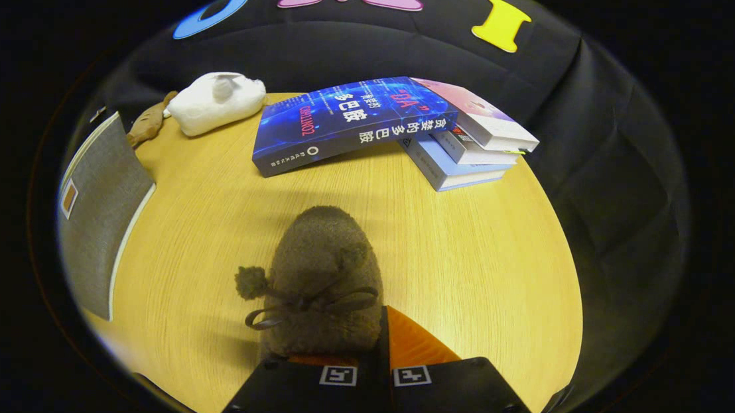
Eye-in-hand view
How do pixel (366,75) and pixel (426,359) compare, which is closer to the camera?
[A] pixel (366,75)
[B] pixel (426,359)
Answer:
[B] pixel (426,359)
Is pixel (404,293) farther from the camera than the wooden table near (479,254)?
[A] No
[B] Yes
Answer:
[A] No
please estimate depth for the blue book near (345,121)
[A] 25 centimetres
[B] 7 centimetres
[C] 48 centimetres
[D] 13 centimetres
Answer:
[A] 25 centimetres
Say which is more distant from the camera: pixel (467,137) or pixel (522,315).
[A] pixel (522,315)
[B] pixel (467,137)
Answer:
[B] pixel (467,137)
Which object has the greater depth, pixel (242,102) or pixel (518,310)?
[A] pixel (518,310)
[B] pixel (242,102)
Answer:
[B] pixel (242,102)
